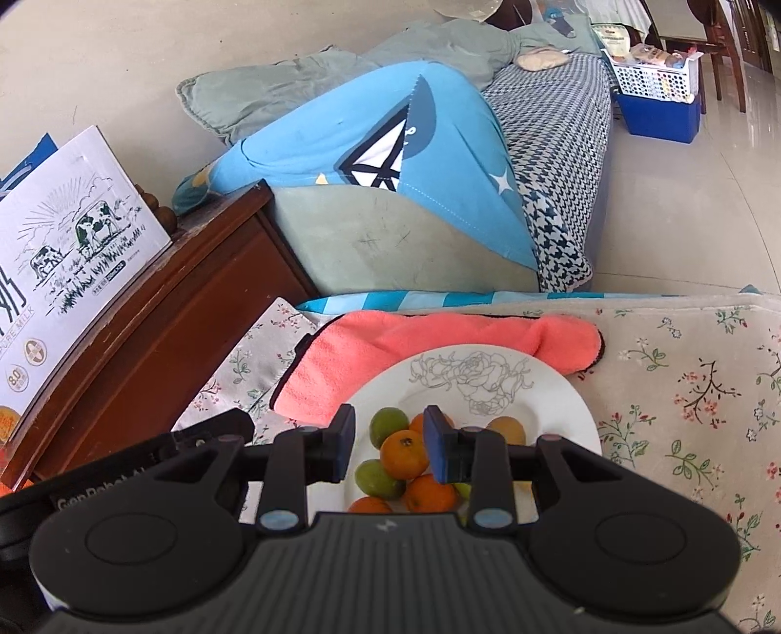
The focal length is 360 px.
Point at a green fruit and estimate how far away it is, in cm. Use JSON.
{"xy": [389, 421], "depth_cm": 24.6}
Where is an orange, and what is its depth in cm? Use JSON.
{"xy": [402, 452], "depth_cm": 20.7}
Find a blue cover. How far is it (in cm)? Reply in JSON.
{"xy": [410, 128], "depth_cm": 27.6}
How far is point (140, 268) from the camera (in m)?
0.370
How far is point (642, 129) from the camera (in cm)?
110.2
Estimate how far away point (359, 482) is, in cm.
22.7
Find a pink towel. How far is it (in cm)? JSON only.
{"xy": [359, 344], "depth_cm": 33.5}
